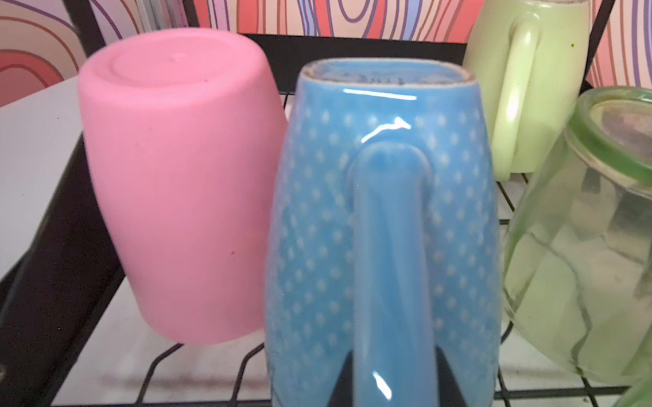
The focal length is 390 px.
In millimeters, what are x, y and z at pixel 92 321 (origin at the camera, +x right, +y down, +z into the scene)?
(-95, 44, 187)

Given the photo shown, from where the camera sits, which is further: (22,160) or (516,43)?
(22,160)

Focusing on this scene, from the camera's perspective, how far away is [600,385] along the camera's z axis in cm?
15.5

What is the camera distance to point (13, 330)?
0.148m

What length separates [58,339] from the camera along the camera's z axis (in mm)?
170

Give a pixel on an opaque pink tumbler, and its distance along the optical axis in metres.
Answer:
(175,188), 0.133 metres

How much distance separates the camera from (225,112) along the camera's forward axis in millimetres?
126

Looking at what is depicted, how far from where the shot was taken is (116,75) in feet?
0.422

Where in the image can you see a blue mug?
[380, 175]

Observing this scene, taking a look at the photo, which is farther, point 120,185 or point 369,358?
point 120,185

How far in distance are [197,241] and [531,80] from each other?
18.7 cm

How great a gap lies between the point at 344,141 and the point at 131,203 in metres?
0.086

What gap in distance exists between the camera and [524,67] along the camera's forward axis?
193 mm

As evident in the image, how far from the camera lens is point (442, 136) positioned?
8.2cm

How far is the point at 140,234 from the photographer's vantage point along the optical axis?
14.7 centimetres

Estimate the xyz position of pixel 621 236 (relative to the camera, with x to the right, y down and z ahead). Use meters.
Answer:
(0.099, 0.011, 0.117)

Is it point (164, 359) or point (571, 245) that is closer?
point (571, 245)

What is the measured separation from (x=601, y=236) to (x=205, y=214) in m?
0.136

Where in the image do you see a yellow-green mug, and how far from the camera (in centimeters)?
[534,69], 19.8 centimeters
